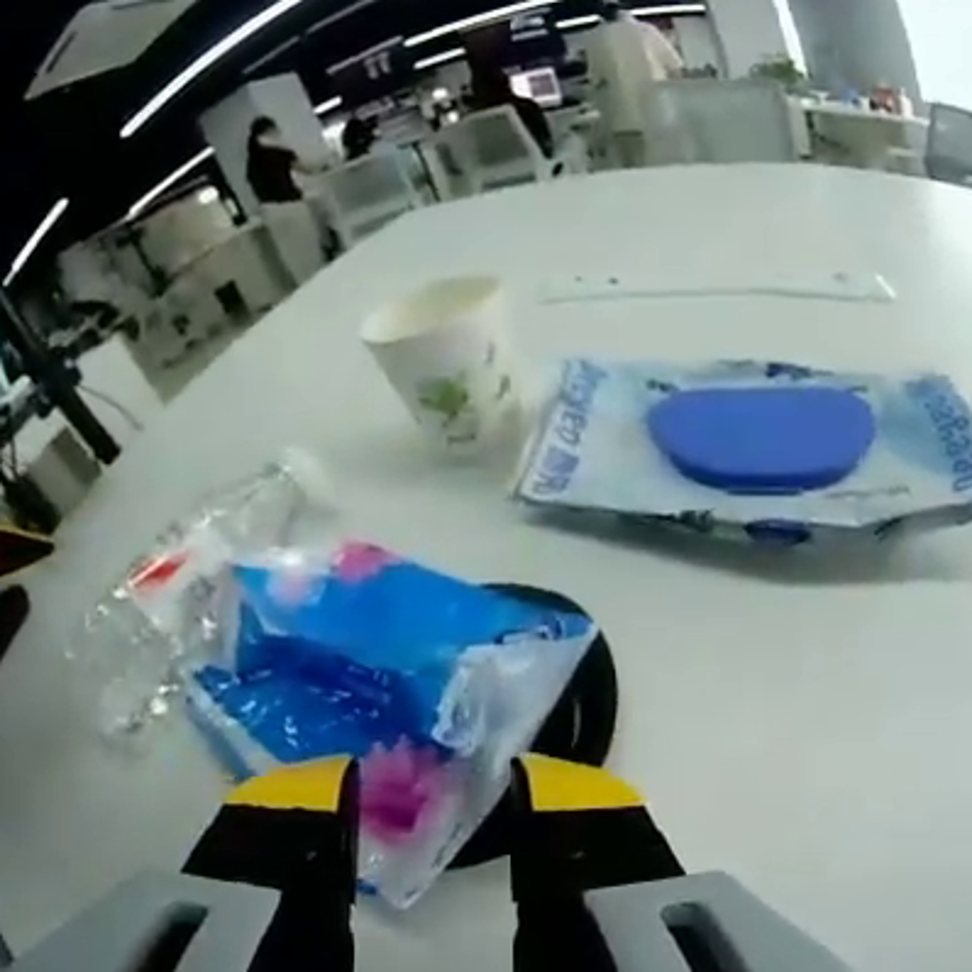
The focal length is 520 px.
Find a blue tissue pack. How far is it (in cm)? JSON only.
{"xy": [584, 457], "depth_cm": 22.2}
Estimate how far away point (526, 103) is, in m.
1.81
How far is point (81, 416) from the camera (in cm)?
56.2
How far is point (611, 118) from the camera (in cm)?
177.5
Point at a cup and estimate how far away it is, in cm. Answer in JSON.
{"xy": [438, 340], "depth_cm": 21.5}
